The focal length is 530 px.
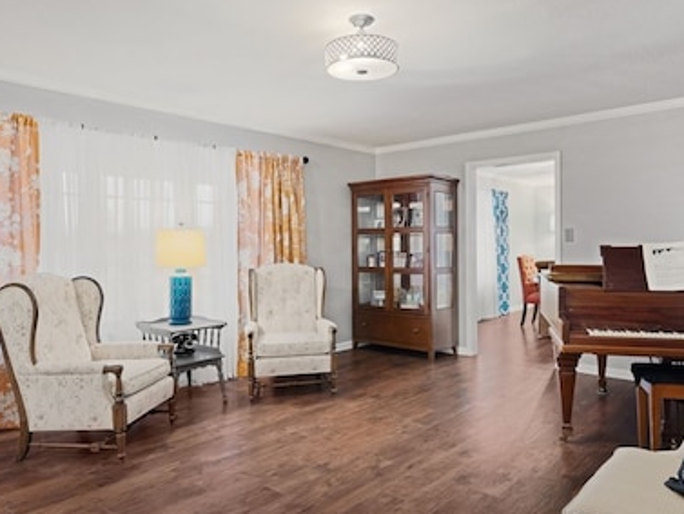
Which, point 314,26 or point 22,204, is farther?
point 22,204

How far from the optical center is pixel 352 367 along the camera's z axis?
5211mm

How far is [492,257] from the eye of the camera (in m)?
8.35

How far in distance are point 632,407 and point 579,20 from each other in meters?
2.68

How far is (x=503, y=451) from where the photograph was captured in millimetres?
3015

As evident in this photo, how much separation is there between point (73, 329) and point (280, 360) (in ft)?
4.83

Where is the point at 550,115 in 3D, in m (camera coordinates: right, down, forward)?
(1.91, -1.29, 4.73)

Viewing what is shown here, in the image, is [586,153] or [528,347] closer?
[586,153]

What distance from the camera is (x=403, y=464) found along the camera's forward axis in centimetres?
290

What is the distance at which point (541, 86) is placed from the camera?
3.88 metres

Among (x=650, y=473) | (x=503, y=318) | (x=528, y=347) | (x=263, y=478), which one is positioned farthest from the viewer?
(x=503, y=318)

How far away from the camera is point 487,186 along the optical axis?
26.6ft

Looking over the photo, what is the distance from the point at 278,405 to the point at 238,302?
1.29m

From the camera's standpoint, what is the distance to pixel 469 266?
5.76 meters

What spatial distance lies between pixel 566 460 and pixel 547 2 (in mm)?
2402

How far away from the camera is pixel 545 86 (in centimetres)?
388

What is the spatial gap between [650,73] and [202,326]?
3737 millimetres

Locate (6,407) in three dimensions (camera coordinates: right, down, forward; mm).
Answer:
(-2202, 997, 3698)

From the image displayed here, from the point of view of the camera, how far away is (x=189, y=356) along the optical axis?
4096 millimetres

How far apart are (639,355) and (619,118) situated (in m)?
2.52

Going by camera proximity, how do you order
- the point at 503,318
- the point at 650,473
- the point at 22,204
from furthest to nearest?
the point at 503,318
the point at 22,204
the point at 650,473

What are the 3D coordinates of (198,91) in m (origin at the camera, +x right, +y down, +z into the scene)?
(-1.07, -1.26, 4.16)
